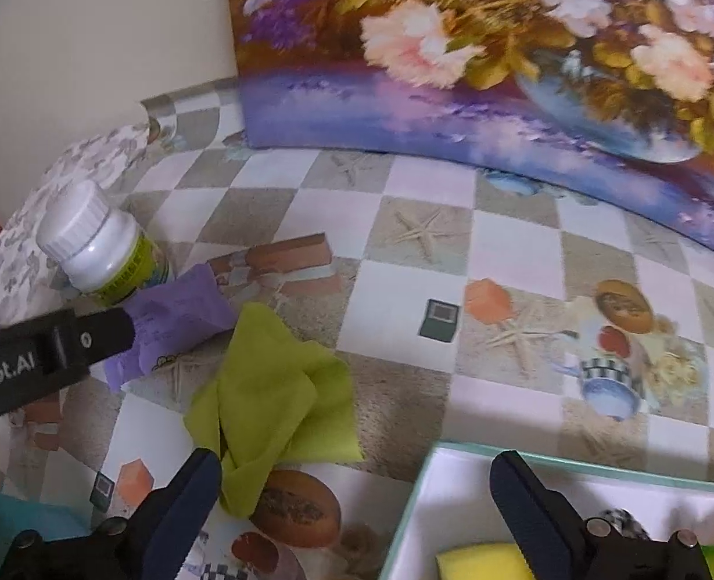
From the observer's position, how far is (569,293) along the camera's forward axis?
202 millimetres

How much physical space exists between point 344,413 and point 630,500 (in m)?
0.172

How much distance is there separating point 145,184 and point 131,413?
247mm

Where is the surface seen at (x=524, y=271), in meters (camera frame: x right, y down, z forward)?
(0.108, -0.015, 0.213)

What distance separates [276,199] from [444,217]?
5.04 inches

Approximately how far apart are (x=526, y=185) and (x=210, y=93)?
0.328m

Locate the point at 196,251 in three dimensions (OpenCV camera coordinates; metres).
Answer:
(-0.122, -0.033, 0.254)

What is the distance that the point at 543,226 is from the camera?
23.3cm

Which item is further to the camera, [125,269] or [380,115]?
[380,115]

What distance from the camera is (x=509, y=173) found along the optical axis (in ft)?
0.871

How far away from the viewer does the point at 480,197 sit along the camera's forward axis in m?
0.251

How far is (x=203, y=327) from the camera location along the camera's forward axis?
19.9 cm

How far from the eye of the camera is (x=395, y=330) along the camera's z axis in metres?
0.200

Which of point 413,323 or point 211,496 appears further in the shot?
point 413,323

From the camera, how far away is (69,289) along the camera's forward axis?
0.258 metres

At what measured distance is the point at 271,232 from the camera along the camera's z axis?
0.252 metres

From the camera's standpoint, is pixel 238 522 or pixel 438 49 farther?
pixel 438 49

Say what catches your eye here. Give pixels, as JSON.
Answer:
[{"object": "flower painting", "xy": [520, 58]}, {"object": "white tray", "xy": [404, 550]}]
